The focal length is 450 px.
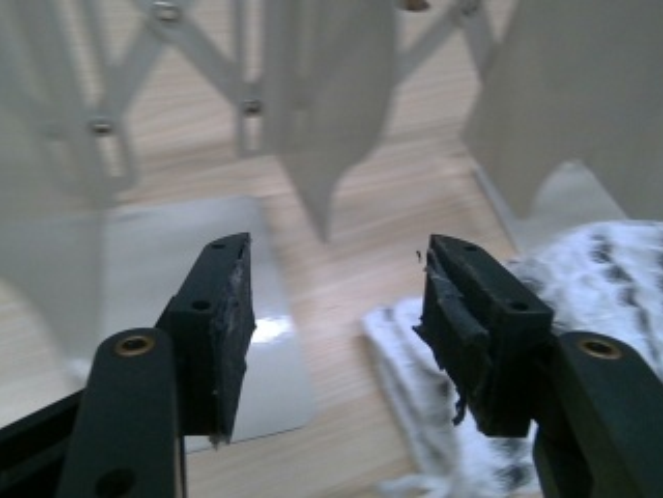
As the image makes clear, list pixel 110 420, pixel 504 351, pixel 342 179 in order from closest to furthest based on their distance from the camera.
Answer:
pixel 110 420 → pixel 504 351 → pixel 342 179

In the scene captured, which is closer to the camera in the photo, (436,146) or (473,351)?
(473,351)

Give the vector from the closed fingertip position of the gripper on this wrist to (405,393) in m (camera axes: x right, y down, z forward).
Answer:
(0.029, 0.053, 0.078)

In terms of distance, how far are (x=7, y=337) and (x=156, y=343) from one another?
0.167m

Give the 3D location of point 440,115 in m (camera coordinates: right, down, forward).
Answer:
(0.084, -0.104, 0.354)

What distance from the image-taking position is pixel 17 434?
0.060 m

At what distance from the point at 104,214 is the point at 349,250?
13.7cm

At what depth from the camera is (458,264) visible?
0.093 meters

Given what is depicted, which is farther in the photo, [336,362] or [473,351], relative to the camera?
[336,362]

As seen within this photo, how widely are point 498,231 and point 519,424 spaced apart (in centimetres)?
20.8

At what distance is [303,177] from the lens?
28.3cm

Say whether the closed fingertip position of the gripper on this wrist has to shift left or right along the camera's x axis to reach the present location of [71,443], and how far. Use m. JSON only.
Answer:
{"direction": "left", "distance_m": 0.033}

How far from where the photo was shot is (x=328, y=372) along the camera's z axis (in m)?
0.200

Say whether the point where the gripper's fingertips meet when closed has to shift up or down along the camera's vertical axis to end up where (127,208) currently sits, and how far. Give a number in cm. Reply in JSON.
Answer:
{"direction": "up", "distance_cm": 3.0}

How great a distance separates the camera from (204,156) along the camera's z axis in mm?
285

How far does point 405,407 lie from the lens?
0.192 m

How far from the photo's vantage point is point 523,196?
0.983ft

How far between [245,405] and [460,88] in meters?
0.319

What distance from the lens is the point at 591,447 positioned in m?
0.059

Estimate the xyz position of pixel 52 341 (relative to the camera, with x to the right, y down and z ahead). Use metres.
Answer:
(-0.123, 0.041, 0.190)

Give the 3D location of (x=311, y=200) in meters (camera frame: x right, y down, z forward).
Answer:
(-0.012, -0.029, 0.271)

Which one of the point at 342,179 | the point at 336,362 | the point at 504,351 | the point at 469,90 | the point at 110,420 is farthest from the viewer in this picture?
the point at 469,90

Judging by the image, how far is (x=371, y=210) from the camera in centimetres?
27.1

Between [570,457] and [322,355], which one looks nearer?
[570,457]

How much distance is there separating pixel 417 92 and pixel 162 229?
9.43 inches

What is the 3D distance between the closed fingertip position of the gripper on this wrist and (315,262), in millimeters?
126
